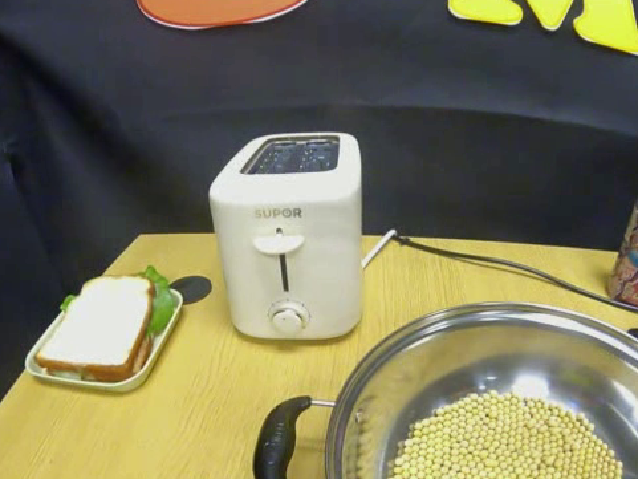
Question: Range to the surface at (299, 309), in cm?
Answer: 34.1

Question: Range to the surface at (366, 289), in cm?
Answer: 44.0

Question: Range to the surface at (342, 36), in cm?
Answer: 54.0

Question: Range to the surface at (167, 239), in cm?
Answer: 56.1

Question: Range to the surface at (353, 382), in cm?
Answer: 23.8

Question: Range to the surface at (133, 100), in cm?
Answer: 56.2

